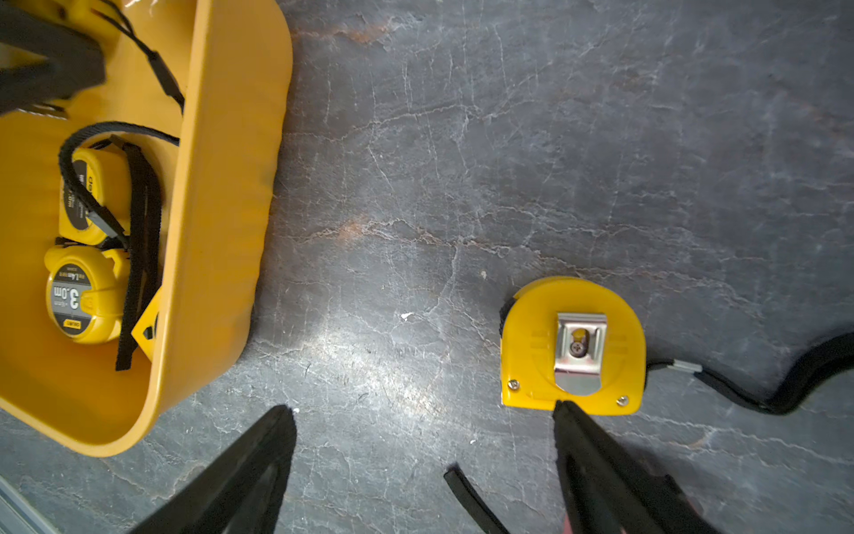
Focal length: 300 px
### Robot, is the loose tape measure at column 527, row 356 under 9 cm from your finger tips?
Yes

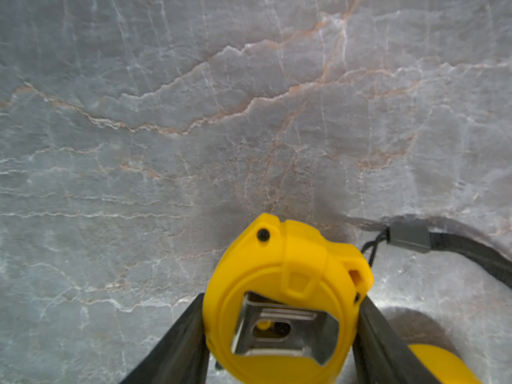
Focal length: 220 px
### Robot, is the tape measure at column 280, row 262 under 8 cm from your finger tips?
Yes

